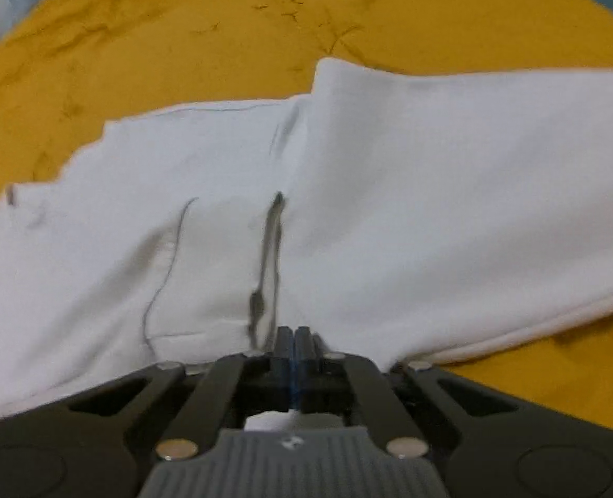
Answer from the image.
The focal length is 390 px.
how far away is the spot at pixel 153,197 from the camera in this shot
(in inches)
9.9 inches.
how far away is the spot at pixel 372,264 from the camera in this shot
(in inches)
6.8 inches.
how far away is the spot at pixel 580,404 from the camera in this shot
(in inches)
4.6 inches.
